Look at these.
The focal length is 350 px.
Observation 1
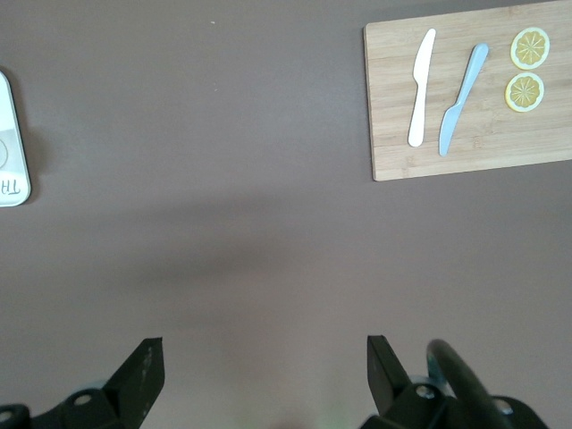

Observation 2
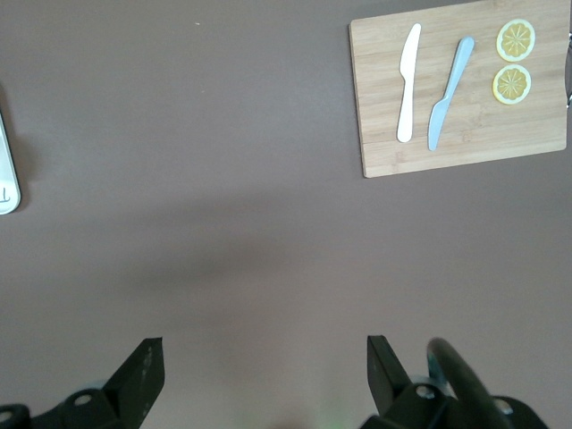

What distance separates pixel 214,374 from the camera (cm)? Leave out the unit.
63.1
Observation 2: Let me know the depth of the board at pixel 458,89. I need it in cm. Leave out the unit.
53.5
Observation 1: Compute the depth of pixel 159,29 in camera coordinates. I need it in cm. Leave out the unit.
52.6
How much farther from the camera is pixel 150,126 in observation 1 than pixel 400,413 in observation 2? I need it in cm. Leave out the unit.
45.7
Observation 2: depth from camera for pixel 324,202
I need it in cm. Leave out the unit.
57.7
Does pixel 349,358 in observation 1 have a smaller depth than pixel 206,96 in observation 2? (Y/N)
N
